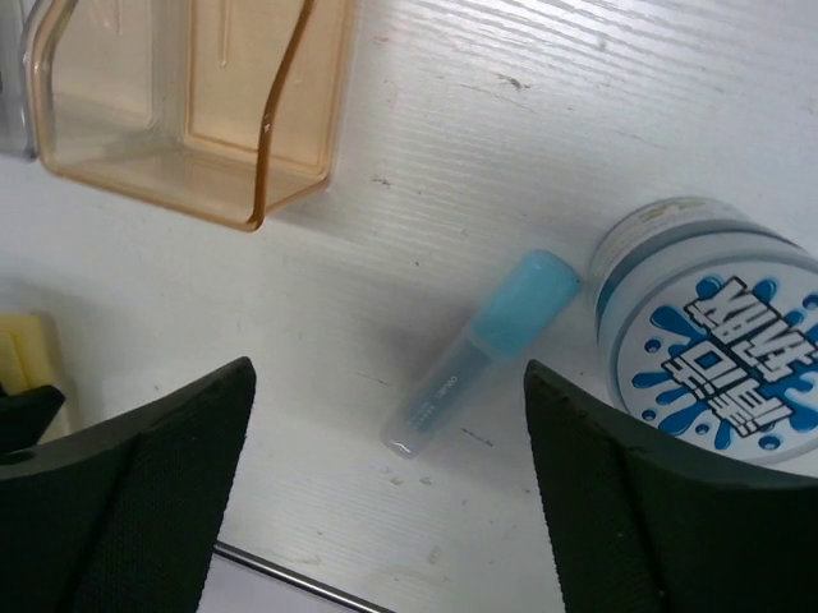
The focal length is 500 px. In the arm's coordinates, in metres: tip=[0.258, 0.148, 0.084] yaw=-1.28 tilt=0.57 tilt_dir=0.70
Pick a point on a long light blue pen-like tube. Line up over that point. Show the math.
Long light blue pen-like tube: at (479, 351)
Going straight down, the gripper lands at: (437, 292)
Offset right in the image ≈ 0.022 m
Offset up in the image ≈ -0.018 m
Image right, in the arm's axes = (cos(yaw), sin(yaw)) = (cos(-1.28), sin(-1.28)) = (0.287, -0.958)
Image up, in the arm's axes = (-sin(yaw), cos(yaw)) = (0.958, 0.287)
Move = offset right × image right + offset up × image up = 0.022 × (0.287, -0.958) + (-0.018) × (0.958, 0.287) = (-0.011, -0.026) m
Target = tip + move = (0.258, 0.148) + (-0.011, -0.026) = (0.247, 0.122) m
Length of the move = √((-0.011)² + (-0.026)²) = 0.028 m
Lined up to begin with (within 0.02 m)? 0.028 ≥ 0.02, so no
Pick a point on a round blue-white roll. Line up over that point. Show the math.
Round blue-white roll: at (709, 331)
Going straight down, the gripper lands at: (437, 292)
Offset right in the image ≈ 0.084 m
Offset up in the image ≈ 0.021 m (measured in the arm's xy plane; from this camera angle, the point appears below the landing spot)
Image right, in the arm's axes = (cos(yaw), sin(yaw)) = (cos(-1.28), sin(-1.28)) = (0.287, -0.958)
Image up, in the arm's axes = (-sin(yaw), cos(yaw)) = (0.958, 0.287)
Move = offset right × image right + offset up × image up = 0.084 × (0.287, -0.958) + 0.021 × (0.958, 0.287) = (0.044, -0.074) m
Target = tip + move = (0.258, 0.148) + (0.044, -0.074) = (0.302, 0.074) m
Length of the move = √(0.044² + (-0.074)²) = 0.086 m
Lined up to begin with (within 0.02 m)? 0.086 ≥ 0.02, so no
